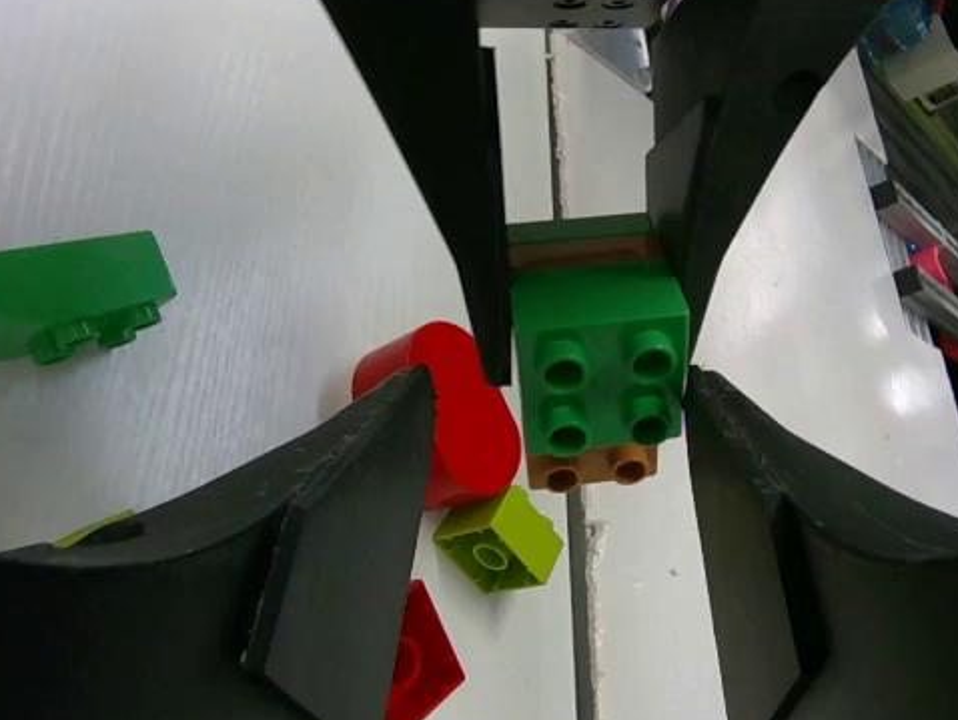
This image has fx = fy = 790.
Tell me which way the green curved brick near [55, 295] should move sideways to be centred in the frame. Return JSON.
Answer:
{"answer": "right"}
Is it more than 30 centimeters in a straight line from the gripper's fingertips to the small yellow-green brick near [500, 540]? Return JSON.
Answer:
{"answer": false}
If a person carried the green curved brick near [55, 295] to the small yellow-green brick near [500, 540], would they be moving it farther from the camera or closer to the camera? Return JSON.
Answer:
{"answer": "farther"}
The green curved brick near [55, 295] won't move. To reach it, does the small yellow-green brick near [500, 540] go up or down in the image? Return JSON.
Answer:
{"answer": "up"}
